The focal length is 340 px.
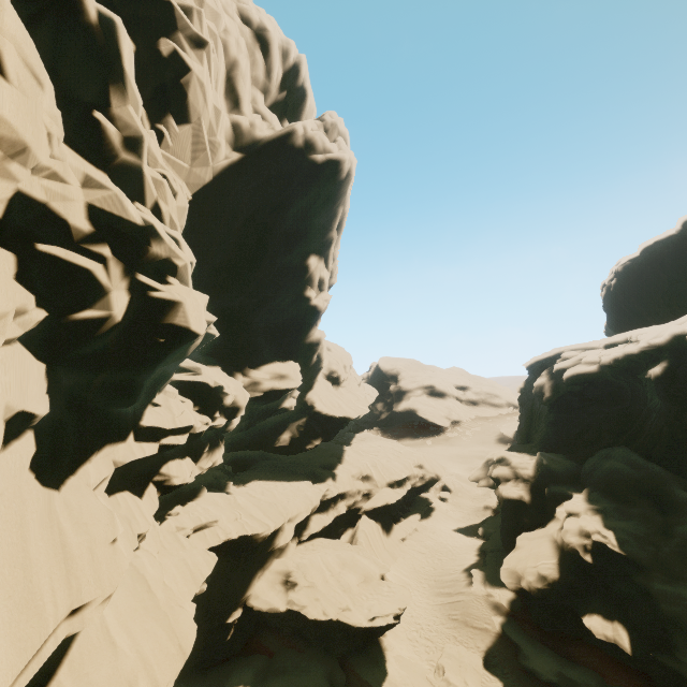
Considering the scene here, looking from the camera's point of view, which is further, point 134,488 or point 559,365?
point 559,365

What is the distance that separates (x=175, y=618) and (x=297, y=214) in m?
26.1

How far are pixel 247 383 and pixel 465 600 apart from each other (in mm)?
22566

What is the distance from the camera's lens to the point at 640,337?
87.6 ft

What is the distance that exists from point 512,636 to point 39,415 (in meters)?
27.0

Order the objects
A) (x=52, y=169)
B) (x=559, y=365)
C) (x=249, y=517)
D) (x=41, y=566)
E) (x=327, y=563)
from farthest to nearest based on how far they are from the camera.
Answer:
(x=559, y=365)
(x=327, y=563)
(x=249, y=517)
(x=52, y=169)
(x=41, y=566)

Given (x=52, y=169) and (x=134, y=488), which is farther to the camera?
(x=134, y=488)

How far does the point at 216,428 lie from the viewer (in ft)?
71.0

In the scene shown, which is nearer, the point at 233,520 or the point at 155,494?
the point at 155,494

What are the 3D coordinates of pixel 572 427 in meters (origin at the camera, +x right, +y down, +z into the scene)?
(20.61, 7.58, 30.89)

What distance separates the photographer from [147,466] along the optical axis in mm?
15719

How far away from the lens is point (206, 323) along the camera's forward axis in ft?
42.1

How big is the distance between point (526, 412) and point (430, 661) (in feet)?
95.2

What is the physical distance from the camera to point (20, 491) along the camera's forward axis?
749cm

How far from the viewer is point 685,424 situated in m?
21.9

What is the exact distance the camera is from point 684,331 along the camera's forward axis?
72.8 ft

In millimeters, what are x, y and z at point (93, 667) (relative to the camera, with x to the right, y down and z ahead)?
(-6113, 7928, 8414)

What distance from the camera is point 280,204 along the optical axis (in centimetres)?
2628

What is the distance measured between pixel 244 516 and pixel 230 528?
8.33 feet

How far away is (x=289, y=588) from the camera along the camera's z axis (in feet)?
72.2

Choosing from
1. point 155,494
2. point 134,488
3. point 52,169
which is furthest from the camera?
point 155,494

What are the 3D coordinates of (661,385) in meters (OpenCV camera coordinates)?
(21.11, 2.81, 22.78)

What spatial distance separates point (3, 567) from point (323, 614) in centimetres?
1896
